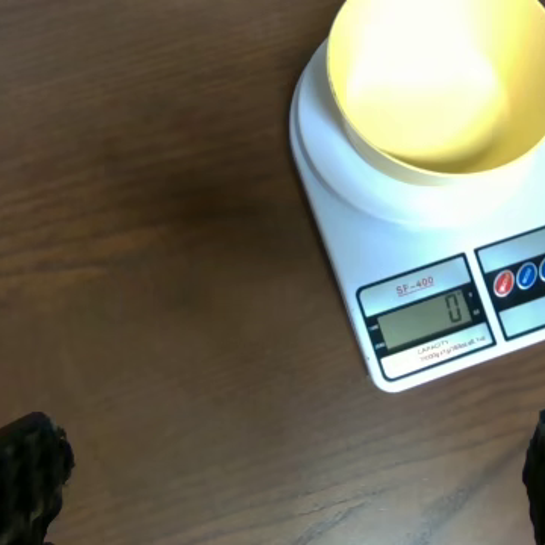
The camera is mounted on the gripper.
(1) Approach-axis distance from fingertips to the white scale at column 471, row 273, please. Report lengths in mm.
Solution: 182 millimetres.
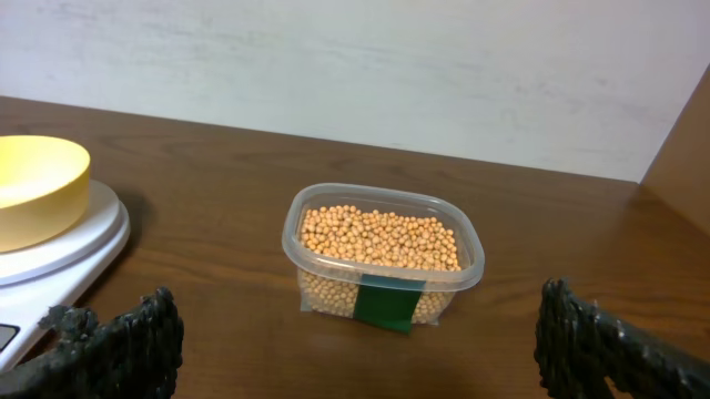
(2) Approach-axis distance from fingertips to the white scale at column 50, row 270, please. Report lengths in mm.
Solution: 145 millimetres.
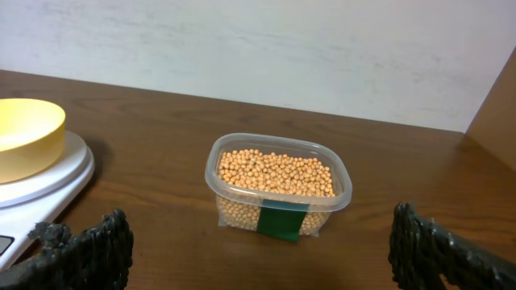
(3) Approach-axis distance from fingertips to the white scale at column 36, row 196, please. Report lengths in mm.
Solution: 145 millimetres.
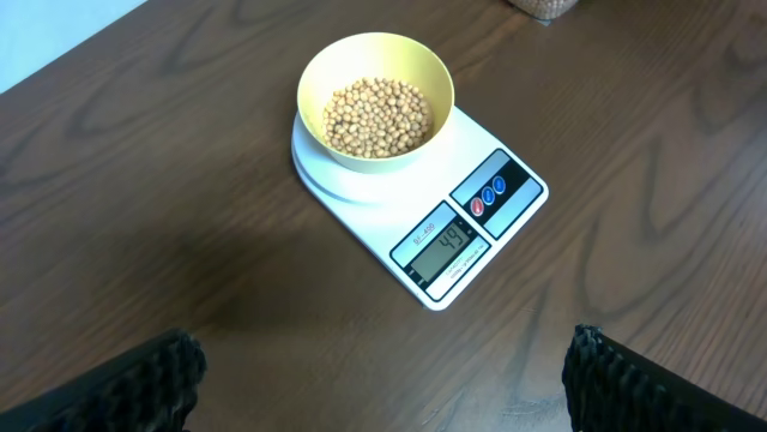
(4) Approach-axis distance from fingertips to the pale yellow-green bowl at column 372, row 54, please. Report lengths in mm.
Solution: 282 millimetres.
